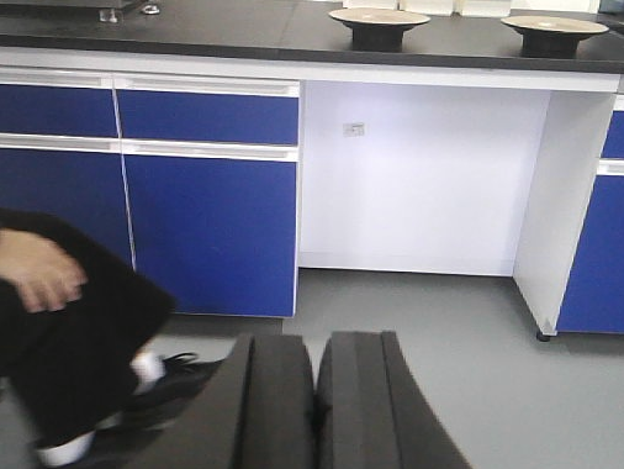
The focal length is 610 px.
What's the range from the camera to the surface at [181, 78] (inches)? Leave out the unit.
50.5
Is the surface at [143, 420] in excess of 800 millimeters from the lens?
Yes.
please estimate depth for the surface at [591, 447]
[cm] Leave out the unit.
131.0
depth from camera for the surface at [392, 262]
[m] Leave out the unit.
1.884
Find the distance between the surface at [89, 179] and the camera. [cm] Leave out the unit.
139.3
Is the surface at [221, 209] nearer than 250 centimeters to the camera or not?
Yes.
